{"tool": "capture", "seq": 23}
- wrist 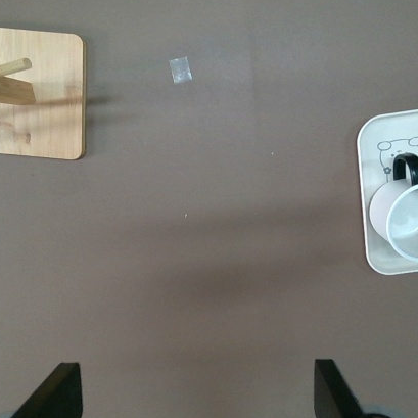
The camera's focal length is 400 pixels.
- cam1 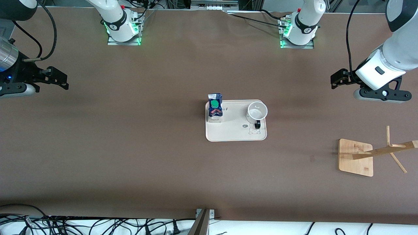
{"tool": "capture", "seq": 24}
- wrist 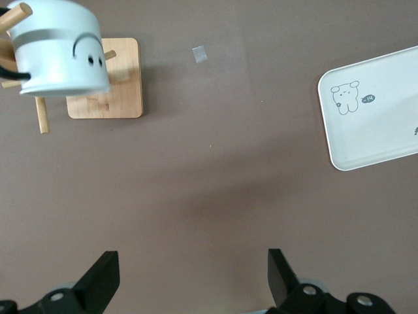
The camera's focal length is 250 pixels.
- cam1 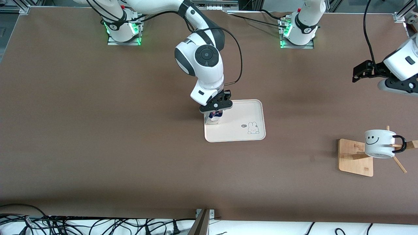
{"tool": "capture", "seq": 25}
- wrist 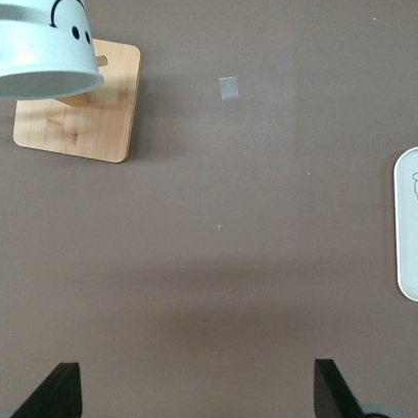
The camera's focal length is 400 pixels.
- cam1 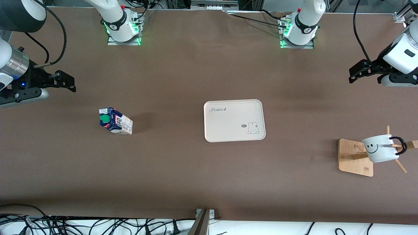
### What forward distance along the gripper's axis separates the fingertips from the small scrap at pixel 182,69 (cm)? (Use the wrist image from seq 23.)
around 36.7 centimetres

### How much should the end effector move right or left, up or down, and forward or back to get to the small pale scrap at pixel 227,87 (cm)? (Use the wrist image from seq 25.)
right: 1.3 centimetres, up: 20.9 centimetres, forward: 39.4 centimetres

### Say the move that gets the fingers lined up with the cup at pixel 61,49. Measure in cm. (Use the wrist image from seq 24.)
left: 13.6 centimetres, up: 16.3 centimetres

